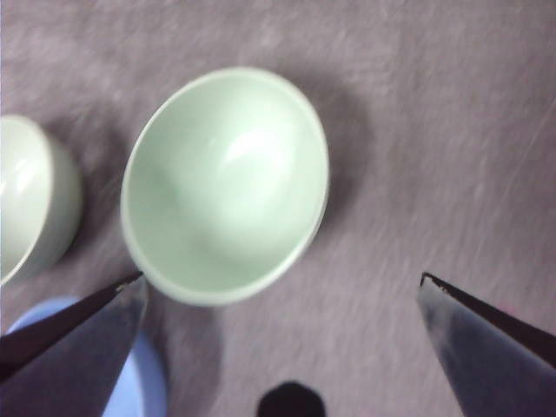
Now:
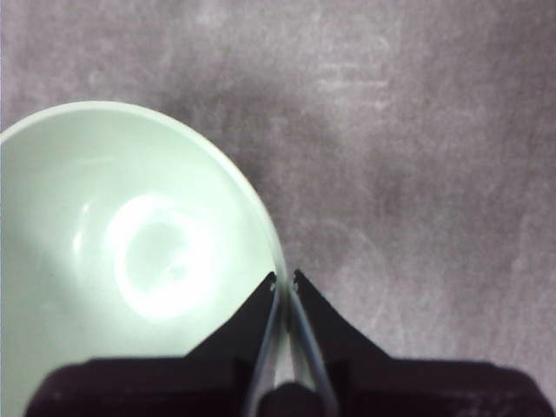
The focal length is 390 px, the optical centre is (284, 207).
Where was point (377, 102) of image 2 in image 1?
[384, 86]
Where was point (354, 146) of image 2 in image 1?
[367, 116]
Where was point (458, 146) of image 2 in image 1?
[438, 111]
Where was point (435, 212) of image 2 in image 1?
[423, 156]
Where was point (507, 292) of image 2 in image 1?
[474, 205]
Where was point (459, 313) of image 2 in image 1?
[440, 222]
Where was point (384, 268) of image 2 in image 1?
[389, 196]
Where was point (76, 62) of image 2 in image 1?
[178, 75]
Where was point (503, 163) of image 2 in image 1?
[469, 121]
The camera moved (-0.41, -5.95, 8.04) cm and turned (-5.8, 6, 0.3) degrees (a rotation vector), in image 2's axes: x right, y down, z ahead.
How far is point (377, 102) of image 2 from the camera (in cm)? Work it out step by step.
Match in image 1: (384, 86)
Lens distortion: small
With the camera's turn undone = (384, 86) rotated by (5.8, -6, -0.3) degrees = (344, 44)
Parallax in y = 44 − 102 = -58 px
Pixels from centre = 44 − 207 = -163 px
Depth = (focal length × move down − pixels from centre × move ahead) / parallax = (390 × (-5.95) − (-163) × 8.04) / (-58) = (-2320.5 − (-1310.52)) / (-58) = -1009.98 / (-58) = 17.4 cm
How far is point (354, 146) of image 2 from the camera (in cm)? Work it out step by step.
Match in image 1: (367, 116)
Lens distortion: small
With the camera's turn undone = (367, 116) rotated by (5.8, -6, -0.3) degrees = (326, 75)
Parallax in y = 75 − 146 = -71 px
Pixels from centre = 75 − 207 = -132 px
Depth = (focal length × move down − pixels from centre × move ahead) / parallax = (390 × (-5.95) − (-132) × 8.04) / (-71) = (-2320.5 − (-1061.28)) / (-71) = -1259.22 / (-71) = 17.7 cm
